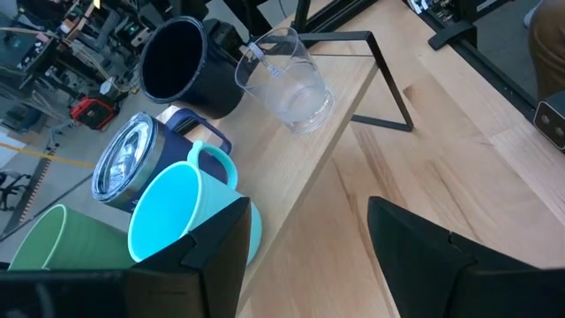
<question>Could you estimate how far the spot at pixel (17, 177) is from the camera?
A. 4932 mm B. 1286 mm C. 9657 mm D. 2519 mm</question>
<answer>A</answer>
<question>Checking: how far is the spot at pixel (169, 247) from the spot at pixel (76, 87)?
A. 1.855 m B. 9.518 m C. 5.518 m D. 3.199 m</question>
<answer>C</answer>
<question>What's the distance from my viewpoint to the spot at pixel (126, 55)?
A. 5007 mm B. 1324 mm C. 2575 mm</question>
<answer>A</answer>
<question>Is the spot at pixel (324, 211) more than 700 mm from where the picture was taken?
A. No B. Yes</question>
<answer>A</answer>
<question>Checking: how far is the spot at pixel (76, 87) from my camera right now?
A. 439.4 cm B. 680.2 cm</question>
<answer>A</answer>
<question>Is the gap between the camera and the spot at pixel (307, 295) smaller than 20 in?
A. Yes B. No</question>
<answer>A</answer>
